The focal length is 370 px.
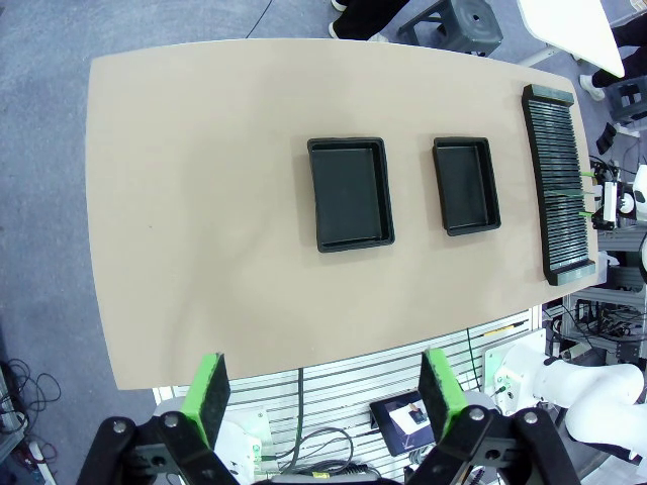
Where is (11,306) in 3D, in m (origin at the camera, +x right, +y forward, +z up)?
(-1.392, 1.173, -0.266)

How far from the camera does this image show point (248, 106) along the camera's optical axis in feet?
1.92

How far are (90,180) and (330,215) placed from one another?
0.42 meters

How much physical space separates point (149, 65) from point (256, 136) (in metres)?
0.24

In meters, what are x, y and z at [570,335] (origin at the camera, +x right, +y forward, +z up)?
(1.480, 1.787, -0.534)

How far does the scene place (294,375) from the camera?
75.3 cm

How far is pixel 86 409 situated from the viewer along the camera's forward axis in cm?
127.5

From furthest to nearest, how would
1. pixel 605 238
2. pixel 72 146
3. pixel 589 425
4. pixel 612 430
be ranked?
pixel 605 238 > pixel 72 146 > pixel 589 425 > pixel 612 430

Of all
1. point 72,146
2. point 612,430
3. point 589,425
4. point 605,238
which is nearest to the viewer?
point 612,430

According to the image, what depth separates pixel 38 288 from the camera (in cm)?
121.4

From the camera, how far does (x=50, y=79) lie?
116.7 cm

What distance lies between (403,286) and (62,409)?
5.313 feet

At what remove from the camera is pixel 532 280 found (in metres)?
0.76

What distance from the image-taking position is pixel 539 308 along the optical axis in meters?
0.94

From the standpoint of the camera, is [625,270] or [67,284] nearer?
[67,284]

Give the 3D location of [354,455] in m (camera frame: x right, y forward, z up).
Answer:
(0.076, 0.803, -0.519)

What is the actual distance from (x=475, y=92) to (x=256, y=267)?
23.33 inches

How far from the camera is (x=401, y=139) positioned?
66.0 cm

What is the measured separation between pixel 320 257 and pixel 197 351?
0.27 m

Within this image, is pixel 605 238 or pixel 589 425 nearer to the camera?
pixel 589 425

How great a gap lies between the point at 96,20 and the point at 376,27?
1277 mm

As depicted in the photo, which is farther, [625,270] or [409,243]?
[625,270]

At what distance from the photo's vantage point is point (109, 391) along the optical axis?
1306 mm
